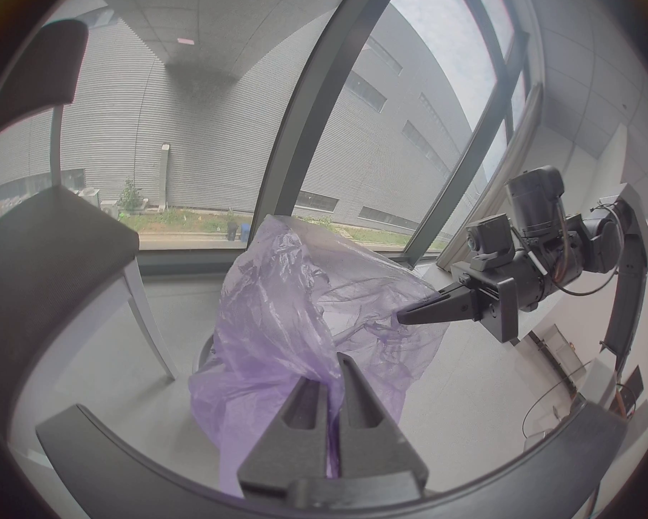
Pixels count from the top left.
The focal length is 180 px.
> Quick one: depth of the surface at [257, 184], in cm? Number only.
66.9
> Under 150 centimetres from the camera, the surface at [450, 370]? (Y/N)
Y
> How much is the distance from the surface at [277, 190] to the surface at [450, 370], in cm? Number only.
118.6
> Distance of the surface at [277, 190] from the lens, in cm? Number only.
58.5
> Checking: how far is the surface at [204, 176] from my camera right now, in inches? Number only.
21.4
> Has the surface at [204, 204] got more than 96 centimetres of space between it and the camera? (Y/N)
N
